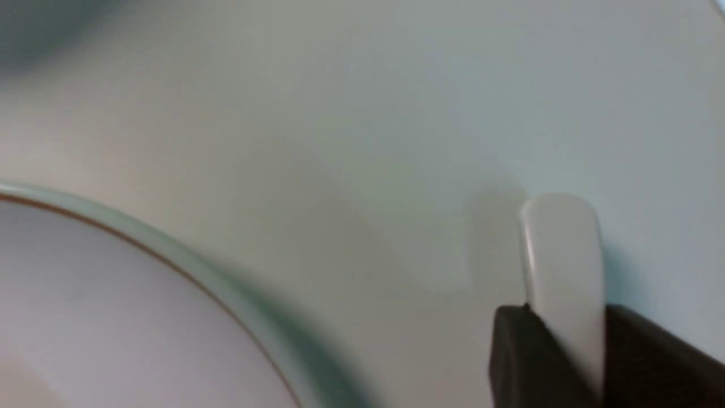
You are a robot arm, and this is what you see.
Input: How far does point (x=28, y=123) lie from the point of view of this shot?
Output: 13.6 centimetres
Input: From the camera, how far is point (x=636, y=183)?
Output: 14.6 centimetres
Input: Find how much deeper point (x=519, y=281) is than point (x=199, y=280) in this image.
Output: 2.1 centimetres
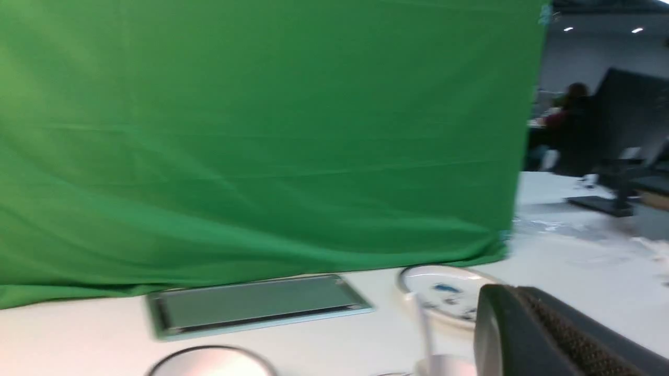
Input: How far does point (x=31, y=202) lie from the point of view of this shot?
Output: 56.3 centimetres
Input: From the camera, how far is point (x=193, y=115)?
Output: 61.8 centimetres
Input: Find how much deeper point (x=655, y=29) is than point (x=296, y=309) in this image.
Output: 323.9 centimetres
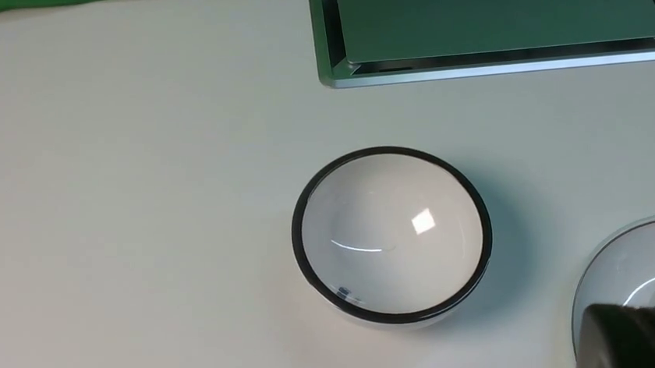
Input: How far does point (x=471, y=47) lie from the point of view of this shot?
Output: 54.1 centimetres
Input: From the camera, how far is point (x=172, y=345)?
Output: 42.1 centimetres
